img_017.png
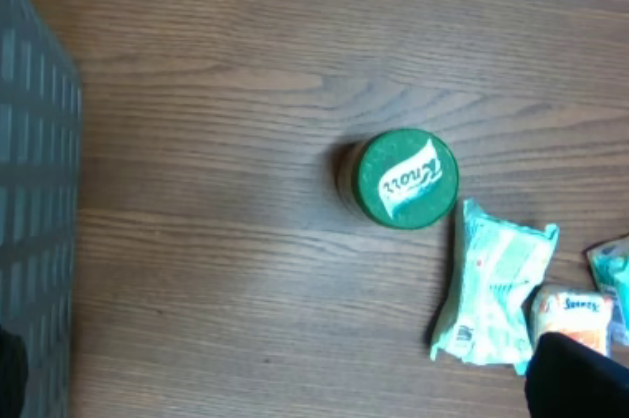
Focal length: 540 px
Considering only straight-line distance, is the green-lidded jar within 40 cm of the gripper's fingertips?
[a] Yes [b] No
[a]
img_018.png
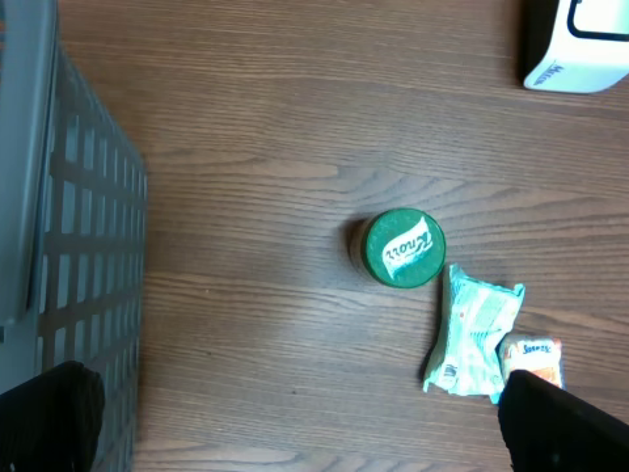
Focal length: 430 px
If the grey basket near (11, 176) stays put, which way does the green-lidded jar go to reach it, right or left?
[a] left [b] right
[a]
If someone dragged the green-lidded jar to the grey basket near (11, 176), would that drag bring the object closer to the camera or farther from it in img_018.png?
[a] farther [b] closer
[b]
